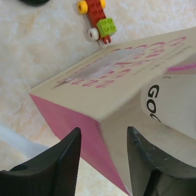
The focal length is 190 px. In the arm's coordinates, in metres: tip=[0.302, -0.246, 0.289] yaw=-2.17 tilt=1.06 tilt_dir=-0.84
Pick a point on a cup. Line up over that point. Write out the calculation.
Cup: pixel (179, 106)
Spot straight below the gripper: (52, 132)
Gap right in the image ≈ 0.094 m
Gap up in the image ≈ 0.027 m
Image right, in the arm's axes = (cos(yaw), sin(yaw)) = (cos(-2.17), sin(-2.17)) = (-0.564, -0.826)
Image up, in the arm's axes = (-sin(yaw), cos(yaw)) = (0.826, -0.564)
Move = gap right · image right + gap up · image up = 0.094 · (-0.564, -0.826) + 0.027 · (0.826, -0.564) = (-0.031, -0.093) m
Target = tip + move = (0.302, -0.246) + (-0.031, -0.093) = (0.271, -0.339) m
Length of the move = √((-0.031)² + (-0.093)²) = 0.098 m
Already lined up (within 0.02 m)? 0.098 ≥ 0.02, so no
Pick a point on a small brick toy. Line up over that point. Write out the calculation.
Small brick toy: pixel (96, 20)
Spot straight below the gripper: (52, 132)
Gap right in the image ≈ 0.082 m
Gap up in the image ≈ 0.247 m
Image right, in the arm's axes = (cos(yaw), sin(yaw)) = (cos(-2.17), sin(-2.17)) = (-0.564, -0.826)
Image up, in the arm's axes = (-sin(yaw), cos(yaw)) = (0.826, -0.564)
Move = gap right · image right + gap up · image up = 0.082 · (-0.564, -0.826) + 0.247 · (0.826, -0.564) = (0.158, -0.207) m
Target = tip + move = (0.302, -0.246) + (0.158, -0.207) = (0.460, -0.453) m
Length of the move = √(0.158² + (-0.207)²) = 0.260 m
Already lined up (within 0.02 m)? 0.260 ≥ 0.02, so no
